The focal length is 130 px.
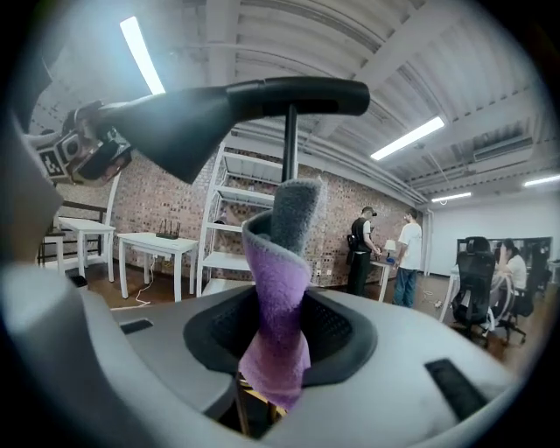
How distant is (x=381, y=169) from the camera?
225.4 centimetres

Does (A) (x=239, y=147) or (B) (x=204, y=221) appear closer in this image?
(B) (x=204, y=221)

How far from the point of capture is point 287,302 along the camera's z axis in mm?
79

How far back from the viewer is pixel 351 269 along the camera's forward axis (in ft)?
6.66

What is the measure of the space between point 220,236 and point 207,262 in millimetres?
712

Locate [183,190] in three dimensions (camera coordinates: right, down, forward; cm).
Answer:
(-157.9, -47.7, 183.5)

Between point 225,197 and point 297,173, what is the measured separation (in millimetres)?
1341

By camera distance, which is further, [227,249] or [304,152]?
[304,152]

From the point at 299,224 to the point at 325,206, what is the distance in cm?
249.1

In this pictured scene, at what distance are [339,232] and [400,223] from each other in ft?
7.58

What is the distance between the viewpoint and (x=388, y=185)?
9.111 ft

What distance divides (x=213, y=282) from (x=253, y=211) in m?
1.24

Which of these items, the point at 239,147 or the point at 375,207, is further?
the point at 375,207

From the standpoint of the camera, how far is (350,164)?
7.736ft

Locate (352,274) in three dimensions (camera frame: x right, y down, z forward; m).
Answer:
(1.212, 0.927, 1.975)

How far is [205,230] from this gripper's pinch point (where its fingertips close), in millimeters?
1424

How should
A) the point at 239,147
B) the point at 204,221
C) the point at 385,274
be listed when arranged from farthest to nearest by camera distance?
the point at 239,147 → the point at 385,274 → the point at 204,221

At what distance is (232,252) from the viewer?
196.4 centimetres

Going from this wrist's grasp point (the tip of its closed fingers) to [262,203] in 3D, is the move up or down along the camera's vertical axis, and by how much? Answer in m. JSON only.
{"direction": "up", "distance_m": 0.295}

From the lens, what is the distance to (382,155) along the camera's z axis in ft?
5.15

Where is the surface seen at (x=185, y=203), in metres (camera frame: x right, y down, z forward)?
(-1.524, -0.258, 1.831)

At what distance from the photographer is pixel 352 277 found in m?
1.96

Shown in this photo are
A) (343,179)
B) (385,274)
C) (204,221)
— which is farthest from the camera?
(343,179)

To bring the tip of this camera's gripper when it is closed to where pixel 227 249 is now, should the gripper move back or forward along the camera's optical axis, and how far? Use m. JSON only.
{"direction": "forward", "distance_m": 1.846}

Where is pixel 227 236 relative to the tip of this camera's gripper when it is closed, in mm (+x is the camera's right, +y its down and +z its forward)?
(-815, 215, 1865)

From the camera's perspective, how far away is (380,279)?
8.502 ft

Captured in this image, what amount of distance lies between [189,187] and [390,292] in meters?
4.26
